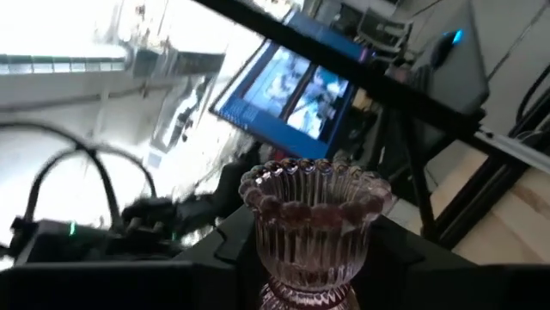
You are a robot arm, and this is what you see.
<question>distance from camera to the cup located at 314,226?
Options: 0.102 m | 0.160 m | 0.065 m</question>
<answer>0.065 m</answer>
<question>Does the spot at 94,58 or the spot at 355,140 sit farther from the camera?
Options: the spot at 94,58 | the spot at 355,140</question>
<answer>the spot at 94,58</answer>
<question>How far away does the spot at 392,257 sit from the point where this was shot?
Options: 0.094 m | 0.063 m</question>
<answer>0.063 m</answer>
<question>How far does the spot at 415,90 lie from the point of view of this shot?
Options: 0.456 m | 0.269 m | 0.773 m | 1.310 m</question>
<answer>0.456 m</answer>
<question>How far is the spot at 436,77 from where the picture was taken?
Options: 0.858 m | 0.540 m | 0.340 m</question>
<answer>0.858 m</answer>
